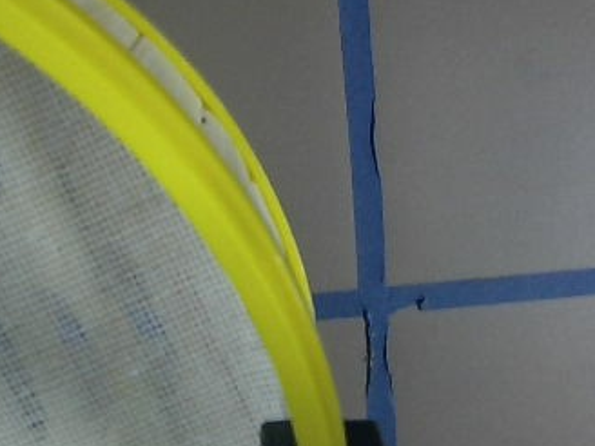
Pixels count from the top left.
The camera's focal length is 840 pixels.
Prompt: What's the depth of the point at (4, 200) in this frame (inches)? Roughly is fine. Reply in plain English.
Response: The camera is separated from the point at (4, 200) by 7 in.

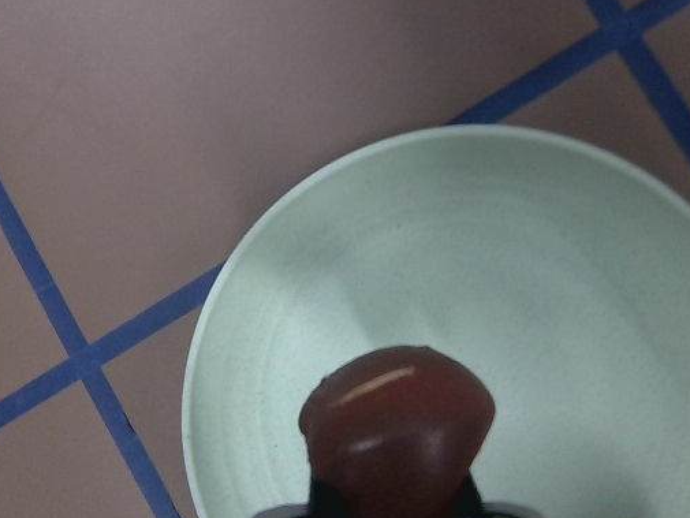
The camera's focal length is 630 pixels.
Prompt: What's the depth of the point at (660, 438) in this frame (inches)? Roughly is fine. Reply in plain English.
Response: The camera is separated from the point at (660, 438) by 9 in.

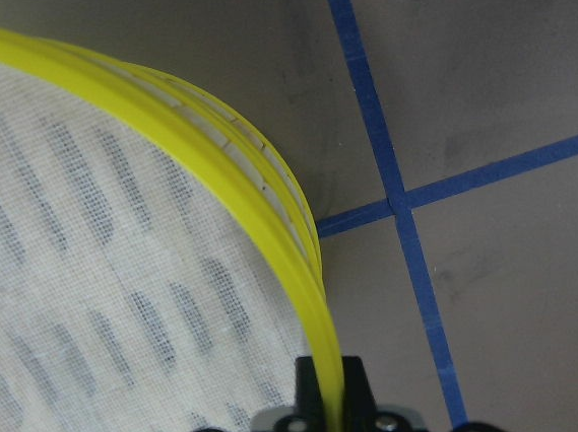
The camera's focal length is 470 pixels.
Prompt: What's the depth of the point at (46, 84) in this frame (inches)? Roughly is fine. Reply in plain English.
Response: The camera is separated from the point at (46, 84) by 6 in.

